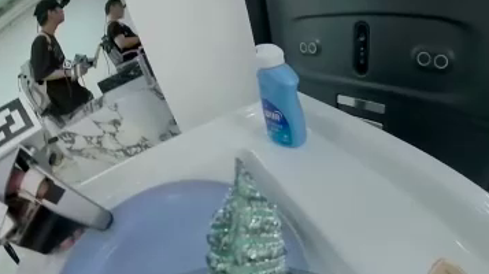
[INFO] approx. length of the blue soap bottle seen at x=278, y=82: 11.2 cm
